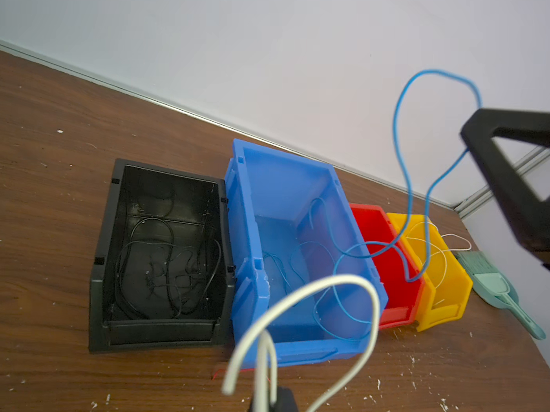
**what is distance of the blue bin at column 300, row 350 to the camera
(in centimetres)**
Looks like 27.6 cm.

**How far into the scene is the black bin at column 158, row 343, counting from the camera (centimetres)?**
Looks like 24.8 cm.

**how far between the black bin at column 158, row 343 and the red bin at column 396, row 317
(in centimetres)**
They're about 32.7 cm apart.

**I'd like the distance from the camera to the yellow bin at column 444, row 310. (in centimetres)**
About 43.2 cm from the camera.

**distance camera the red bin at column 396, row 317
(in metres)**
Roughly 0.394 m.

